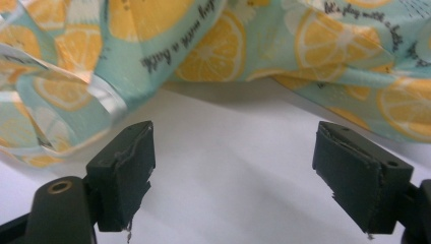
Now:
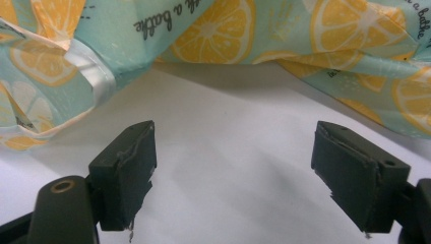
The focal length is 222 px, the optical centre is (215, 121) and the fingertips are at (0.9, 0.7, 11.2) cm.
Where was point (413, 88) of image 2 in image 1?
[394, 96]
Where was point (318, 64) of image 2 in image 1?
[307, 77]
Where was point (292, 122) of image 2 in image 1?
[287, 131]
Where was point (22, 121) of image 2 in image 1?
[43, 141]
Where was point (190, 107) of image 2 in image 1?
[192, 121]
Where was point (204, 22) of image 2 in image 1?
[201, 46]
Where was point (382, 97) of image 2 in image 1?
[368, 104]
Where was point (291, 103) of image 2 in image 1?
[285, 113]
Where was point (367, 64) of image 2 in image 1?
[350, 76]
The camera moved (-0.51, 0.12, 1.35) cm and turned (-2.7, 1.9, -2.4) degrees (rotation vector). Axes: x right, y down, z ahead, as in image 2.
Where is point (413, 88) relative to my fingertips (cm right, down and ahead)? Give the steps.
Same point in image 1: (394, 96)
Lens distortion: small
Without the rotation = (394, 96) rotated by (2.7, -1.9, 2.4) degrees = (384, 93)
Parallax in x = 384 - 413 = -29 px
Pixels from centre = 384 - 215 = 169 px
Depth = (focal length · move right - pixels from centre · move ahead) / parallax = (222 · (-0.51) - 169 · 1.35) / (-29) = (-113.22 - 228.15) / (-29) = -341.37 / (-29) = 11.8 cm
Right of the camera ≈ 10.7 cm
Down from the camera ≈ -1.8 cm
Offset = (right, down, depth) - fingertips = (10.7, -1.8, 11.8) - (0.9, 0.7, 11.2) = (9.8, -2.5, 0.6) cm
Would the fingertips close on that exact spot? no
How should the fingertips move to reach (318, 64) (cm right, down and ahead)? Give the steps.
Same point in image 1: (307, 77)
Lens distortion: small
Without the rotation = (307, 77) rotated by (2.7, -1.9, 2.4) degrees = (301, 70)
Parallax in x = 301 - 318 = -17 px
Pixels from centre = 301 - 215 = 86 px
Depth = (focal length · move right - pixels from centre · move ahead) / parallax = (222 · (-0.51) - 86 · 1.35) / (-17) = (-113.22 - 116.1) / (-17) = -229.32 / (-17) = 13.5 cm
Right of the camera = (x - centre x) · depth / focal length = (318 - 215) · 13.5 / 222 = 6.3 cm
Down from the camera = (y - centre y) · depth / focal length = (64 - 121) · 13.5 / 222 = -3.5 cm
Offset = (right, down, depth) - fingertips = (6.3, -3.5, 13.5) - (0.9, 0.7, 11.2) = (5.4, -4.2, 2.3) cm
Would the fingertips close on that exact spot? no
